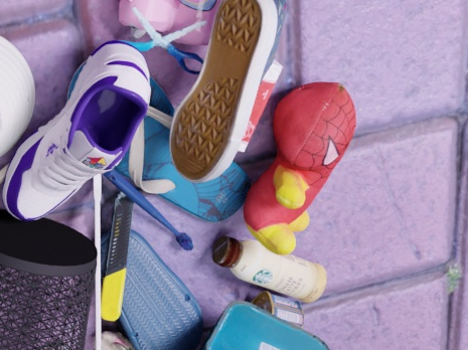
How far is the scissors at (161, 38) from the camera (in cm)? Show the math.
Edge pixels: (130, 44), (202, 59)
Real size across the view ≈ 8.2 cm
Size in the image = √((202 − 130)² + (59 − 44)²) = 74 px
Focal length ≈ 920 px
Depth = focal length × real size / size in the image = 920 × 8.2 / 74 = 101.9 cm
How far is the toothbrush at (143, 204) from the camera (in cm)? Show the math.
Edge pixels: (110, 171), (192, 249)
Real size across the view ≈ 14.2 cm
Size in the image = √((192 − 110)² + (249 − 171)²) = 113 px
Depth = focal length × real size / size in the image = 920 × 14.2 / 113 = 115.6 cm
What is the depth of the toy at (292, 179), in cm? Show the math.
Edge pixels: (337, 82), (263, 245)
Real size across the view ≈ 22.1 cm
Size in the image = √((337 − 263)² + (245 − 82)²) = 179 px
Depth = focal length × real size / size in the image = 920 × 22.1 / 179 = 113.6 cm
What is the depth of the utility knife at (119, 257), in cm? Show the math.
Edge pixels: (123, 194), (108, 324)
Real size across the view ≈ 16.6 cm
Size in the image = √((123 − 108)² + (324 − 194)²) = 131 px
Depth = focal length × real size / size in the image = 920 × 16.6 / 131 = 116.6 cm
